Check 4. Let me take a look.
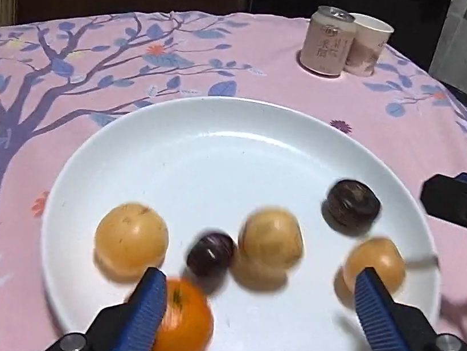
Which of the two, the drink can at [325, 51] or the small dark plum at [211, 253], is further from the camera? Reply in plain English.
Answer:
The drink can, it's more distant.
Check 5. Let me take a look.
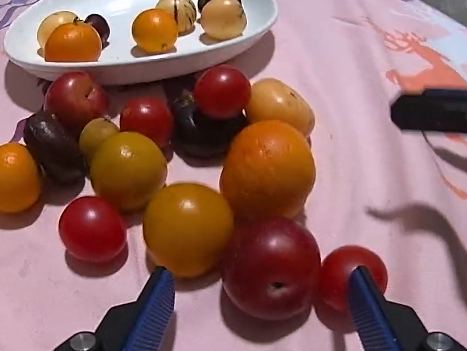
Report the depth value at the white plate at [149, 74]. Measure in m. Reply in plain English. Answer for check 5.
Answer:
Approximately 0.217 m.
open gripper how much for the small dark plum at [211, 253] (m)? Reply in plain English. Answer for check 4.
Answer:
0.028 m wide.
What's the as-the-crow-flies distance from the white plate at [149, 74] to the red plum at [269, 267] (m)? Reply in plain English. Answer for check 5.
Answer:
It's about 0.161 m.
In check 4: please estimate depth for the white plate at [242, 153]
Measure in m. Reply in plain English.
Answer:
The depth is 0.294 m.
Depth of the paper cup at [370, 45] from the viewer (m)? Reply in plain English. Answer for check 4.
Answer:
The paper cup at [370, 45] sits about 0.468 m away.
